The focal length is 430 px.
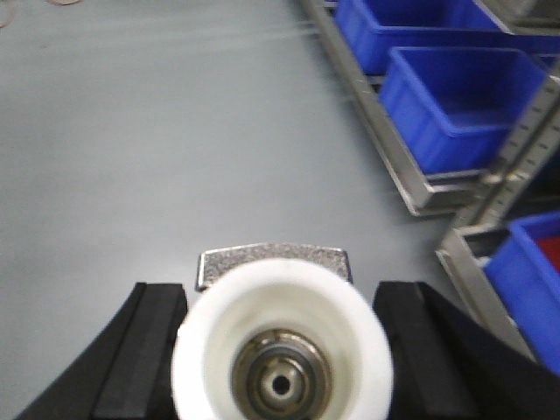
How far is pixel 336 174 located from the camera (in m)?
1.529

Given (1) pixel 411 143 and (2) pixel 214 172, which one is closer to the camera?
(1) pixel 411 143

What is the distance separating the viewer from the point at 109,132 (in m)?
1.626

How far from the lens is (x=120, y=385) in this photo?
0.282 ft

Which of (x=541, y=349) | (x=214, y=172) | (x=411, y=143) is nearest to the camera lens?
(x=541, y=349)

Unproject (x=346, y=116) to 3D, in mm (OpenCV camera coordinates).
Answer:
(263, -312, 1711)

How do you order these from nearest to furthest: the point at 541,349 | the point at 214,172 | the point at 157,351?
the point at 157,351 → the point at 541,349 → the point at 214,172

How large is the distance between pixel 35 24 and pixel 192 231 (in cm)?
144.0

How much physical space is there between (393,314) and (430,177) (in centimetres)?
115.0

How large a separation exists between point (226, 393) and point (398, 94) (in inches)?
49.03

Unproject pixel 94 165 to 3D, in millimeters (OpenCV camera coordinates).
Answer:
(-649, -105, 1525)

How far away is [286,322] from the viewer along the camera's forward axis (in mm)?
120

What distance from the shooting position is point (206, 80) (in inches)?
71.64

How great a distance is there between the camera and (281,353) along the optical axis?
11.7 cm

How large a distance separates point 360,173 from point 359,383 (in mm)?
1471

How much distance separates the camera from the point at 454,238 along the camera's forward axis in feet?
3.604

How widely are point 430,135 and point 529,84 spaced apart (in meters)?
0.416

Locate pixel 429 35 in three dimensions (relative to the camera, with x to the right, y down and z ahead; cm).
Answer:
(46.9, -50.3, 136.6)

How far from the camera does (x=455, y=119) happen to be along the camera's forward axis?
1374 millimetres

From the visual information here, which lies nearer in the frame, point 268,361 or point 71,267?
point 268,361

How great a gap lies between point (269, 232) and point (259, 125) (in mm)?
489

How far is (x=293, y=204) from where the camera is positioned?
56.79 inches

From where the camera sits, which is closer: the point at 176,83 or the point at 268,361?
the point at 268,361
